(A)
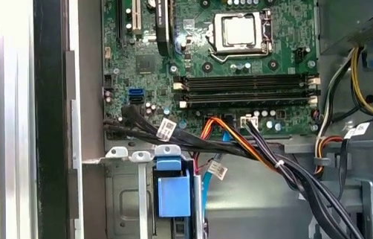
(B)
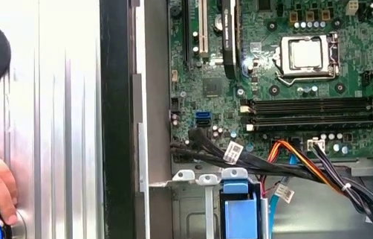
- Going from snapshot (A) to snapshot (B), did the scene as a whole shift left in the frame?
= no
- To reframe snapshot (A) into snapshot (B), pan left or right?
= left
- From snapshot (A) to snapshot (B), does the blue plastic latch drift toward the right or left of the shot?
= right
